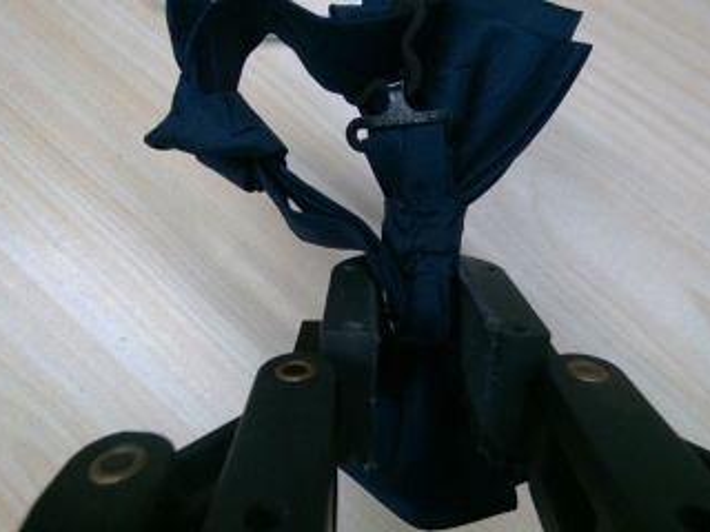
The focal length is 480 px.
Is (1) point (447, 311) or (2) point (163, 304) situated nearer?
(1) point (447, 311)

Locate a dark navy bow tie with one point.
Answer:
(391, 123)

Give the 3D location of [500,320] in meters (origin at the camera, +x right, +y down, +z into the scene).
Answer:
(0.022, 0.008, 0.073)

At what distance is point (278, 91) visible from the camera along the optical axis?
0.600 feet

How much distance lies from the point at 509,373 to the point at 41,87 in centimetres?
20.8

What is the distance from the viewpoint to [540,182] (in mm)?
171

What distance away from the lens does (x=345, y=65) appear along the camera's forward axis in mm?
89

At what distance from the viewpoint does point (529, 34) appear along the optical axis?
83 mm

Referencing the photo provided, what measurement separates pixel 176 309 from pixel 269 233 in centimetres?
4.2

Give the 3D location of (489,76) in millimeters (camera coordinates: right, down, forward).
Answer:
(24, -34, 86)

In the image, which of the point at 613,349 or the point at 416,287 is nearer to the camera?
the point at 416,287

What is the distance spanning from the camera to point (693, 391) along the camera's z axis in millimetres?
157

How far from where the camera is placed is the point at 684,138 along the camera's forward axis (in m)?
0.17

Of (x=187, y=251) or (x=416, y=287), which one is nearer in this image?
(x=416, y=287)

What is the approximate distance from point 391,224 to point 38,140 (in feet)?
0.54

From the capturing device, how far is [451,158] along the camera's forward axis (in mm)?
87

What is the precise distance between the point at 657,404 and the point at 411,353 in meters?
0.12

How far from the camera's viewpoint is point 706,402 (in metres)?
0.16
